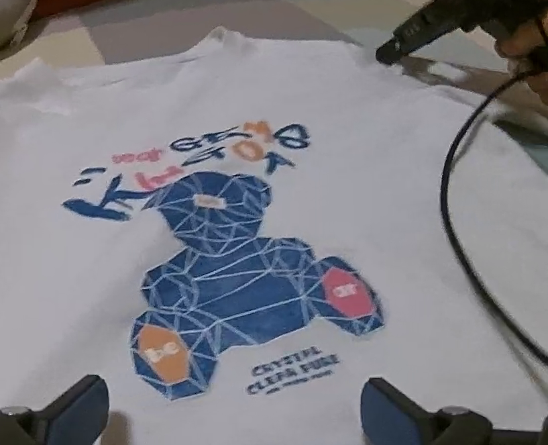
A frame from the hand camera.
Q1. Please tell me the depth of the point at (344, 366) as seen from the camera.
A1. 7.2 inches.

Q2. the depth at the point at (391, 131)?
A2. 12.7 inches.

Q3. What's the z-distance of the point at (546, 251) from the camera?
A3. 9.6 inches.

Q4. Which has more distance from the camera: the point at (19, 277) or the point at (504, 51)?
A4. The point at (504, 51).

Q5. Say which is nearer to the lens: the point at (4, 35) or the point at (491, 303).
A5. The point at (491, 303).

Q6. How far would I have to move to get from the point at (19, 277) to the point at (504, 51) in a straight line?
A6. 13.8 inches.

Q7. What's the 3D distance the point at (546, 251) to the point at (491, 303)?
A7. 2.5 inches.

